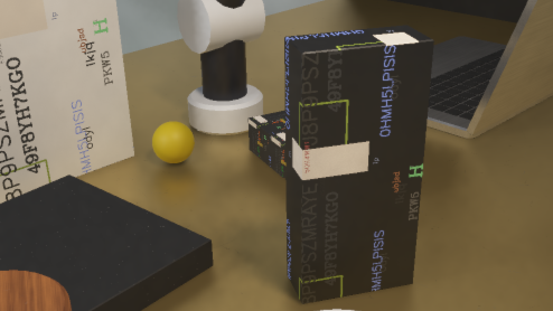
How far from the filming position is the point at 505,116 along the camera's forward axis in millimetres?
800

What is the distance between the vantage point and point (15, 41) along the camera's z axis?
0.613 m

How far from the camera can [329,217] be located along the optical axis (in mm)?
479

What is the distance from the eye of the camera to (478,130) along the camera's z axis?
2.500 feet

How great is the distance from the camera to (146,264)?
0.510m

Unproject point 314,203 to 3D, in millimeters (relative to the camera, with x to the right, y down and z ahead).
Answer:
(25, 32, 471)

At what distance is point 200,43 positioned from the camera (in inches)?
29.53

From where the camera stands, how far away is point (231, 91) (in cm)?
78.1

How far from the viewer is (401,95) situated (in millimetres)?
456

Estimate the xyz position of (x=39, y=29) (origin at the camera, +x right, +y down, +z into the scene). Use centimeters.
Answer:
(-20.9, -11.1, 62.6)

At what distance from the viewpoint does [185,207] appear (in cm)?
63.8

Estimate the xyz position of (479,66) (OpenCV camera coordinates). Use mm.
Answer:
(272, -119, 953)
